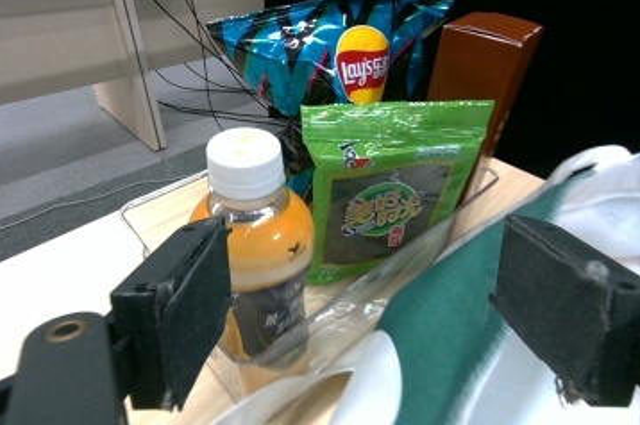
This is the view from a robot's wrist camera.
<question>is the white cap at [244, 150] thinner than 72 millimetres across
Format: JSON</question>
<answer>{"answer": true}</answer>
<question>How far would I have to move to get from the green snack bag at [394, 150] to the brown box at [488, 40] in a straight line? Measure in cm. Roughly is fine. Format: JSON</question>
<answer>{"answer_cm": 9}</answer>
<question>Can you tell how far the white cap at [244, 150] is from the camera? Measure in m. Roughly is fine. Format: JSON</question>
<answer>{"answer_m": 0.15}</answer>
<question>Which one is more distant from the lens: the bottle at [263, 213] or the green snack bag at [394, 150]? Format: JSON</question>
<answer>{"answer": "green snack bag"}</answer>
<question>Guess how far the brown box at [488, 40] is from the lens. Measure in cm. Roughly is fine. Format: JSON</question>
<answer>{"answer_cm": 23}</answer>
